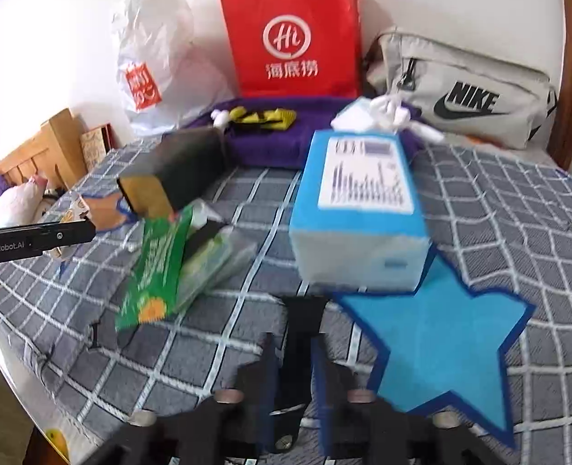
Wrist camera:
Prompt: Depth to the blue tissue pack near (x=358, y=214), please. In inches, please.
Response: 6.8 inches

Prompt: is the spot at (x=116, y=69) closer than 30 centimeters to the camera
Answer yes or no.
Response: no

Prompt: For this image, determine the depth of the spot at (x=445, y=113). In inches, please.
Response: 15.4 inches

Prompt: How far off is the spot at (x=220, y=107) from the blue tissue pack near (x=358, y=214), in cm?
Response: 42.0 centimeters

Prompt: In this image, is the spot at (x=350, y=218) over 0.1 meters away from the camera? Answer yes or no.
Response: yes

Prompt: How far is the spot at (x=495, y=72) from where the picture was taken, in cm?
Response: 32.3 centimeters

